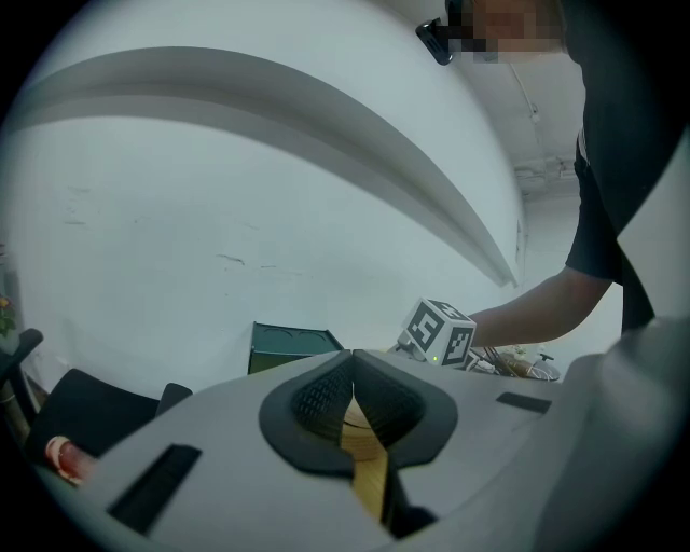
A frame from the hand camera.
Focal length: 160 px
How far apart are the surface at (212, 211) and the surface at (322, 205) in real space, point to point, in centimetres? 30.9 cm
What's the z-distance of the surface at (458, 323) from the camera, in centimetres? 17.0 cm
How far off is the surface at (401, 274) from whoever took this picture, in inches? 26.6 in
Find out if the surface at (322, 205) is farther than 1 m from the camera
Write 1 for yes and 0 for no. 0
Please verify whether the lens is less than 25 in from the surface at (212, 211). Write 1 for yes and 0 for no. 1
